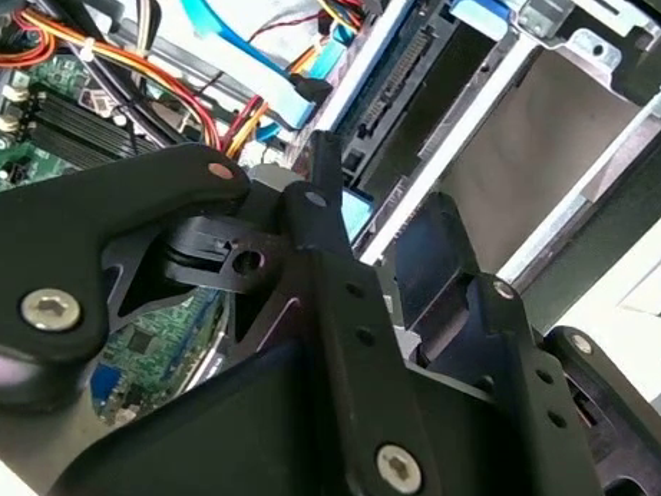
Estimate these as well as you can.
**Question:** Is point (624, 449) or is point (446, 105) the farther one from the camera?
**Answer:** point (446, 105)

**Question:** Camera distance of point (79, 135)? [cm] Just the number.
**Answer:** 32.9

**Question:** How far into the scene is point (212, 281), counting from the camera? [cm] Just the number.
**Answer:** 11.2

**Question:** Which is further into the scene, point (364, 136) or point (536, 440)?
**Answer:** point (364, 136)

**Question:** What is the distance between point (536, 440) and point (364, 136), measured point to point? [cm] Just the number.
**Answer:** 12.5

